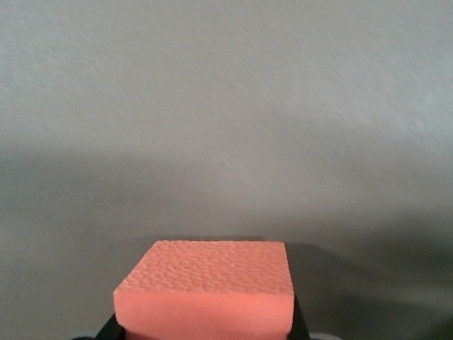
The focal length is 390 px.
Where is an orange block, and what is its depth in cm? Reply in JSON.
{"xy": [205, 307], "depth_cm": 12.8}
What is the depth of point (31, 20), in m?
0.187
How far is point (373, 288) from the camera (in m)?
0.203
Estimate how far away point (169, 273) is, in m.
0.143
